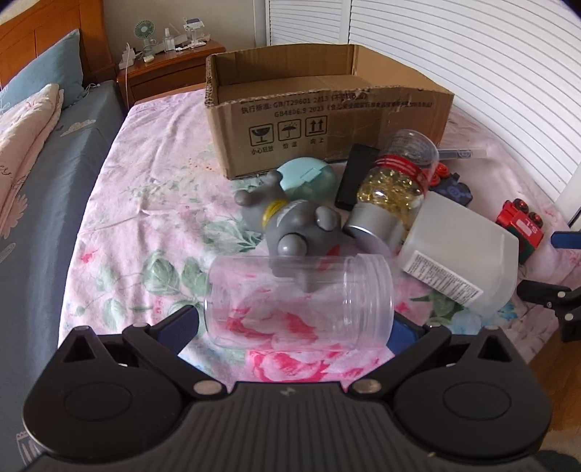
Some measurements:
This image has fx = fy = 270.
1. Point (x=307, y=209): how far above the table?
Around 0.040 m.
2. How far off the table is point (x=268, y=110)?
Around 0.065 m.
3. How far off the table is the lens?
Around 0.159 m.
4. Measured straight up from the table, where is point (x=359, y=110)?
Around 0.056 m.
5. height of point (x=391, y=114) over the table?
Around 0.050 m.
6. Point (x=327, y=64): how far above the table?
Around 0.029 m.
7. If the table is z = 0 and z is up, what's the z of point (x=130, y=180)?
Around 0.000 m.
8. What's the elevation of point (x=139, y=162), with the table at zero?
Around 0.000 m.
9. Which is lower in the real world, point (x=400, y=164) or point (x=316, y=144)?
Point (x=316, y=144).
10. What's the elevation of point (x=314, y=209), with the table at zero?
Around 0.038 m.
